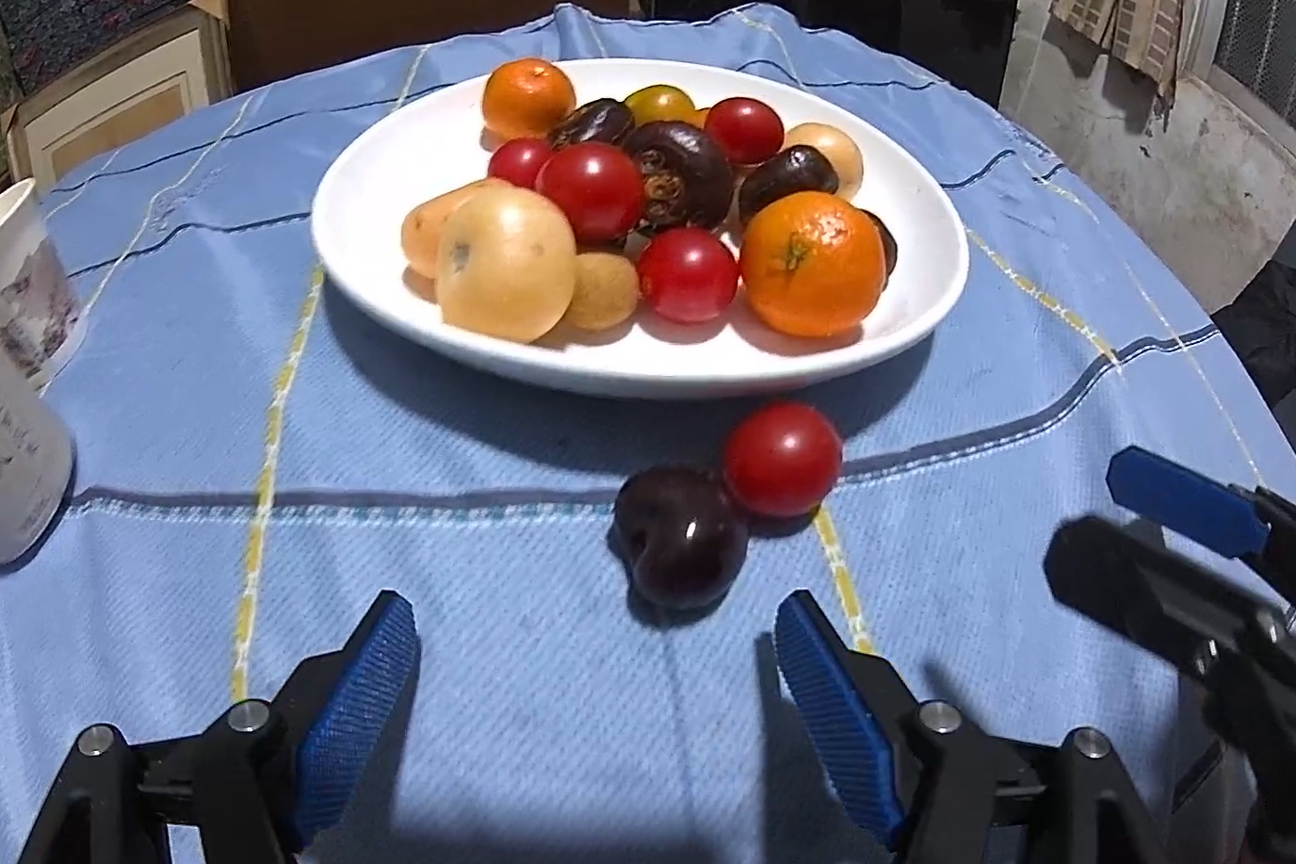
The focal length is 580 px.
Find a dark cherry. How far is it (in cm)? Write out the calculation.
Position in the image: (680, 534)
Opposite edges: (651, 467), (709, 609)
Size in the image = sqrt((709 - 651)**2 + (609 - 467)**2) = 153 px
True size ~ 3.5 cm
Depth = focal length * true size / size in the image = 580 * 3.5 / 153 = 13.3 cm
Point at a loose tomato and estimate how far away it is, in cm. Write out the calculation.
Position in the image: (782, 459)
Opposite edges: (782, 400), (782, 521)
Size in the image = 521 - 400 = 121 px
True size ~ 3.0 cm
Depth = focal length * true size / size in the image = 580 * 3.0 / 121 = 14.4 cm
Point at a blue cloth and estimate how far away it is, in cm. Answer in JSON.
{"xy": [509, 727], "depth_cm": 11.7}
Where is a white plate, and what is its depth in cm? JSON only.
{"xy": [377, 209], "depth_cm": 20.6}
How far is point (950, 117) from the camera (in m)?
0.33
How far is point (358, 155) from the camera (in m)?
0.21
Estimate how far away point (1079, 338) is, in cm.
17.3
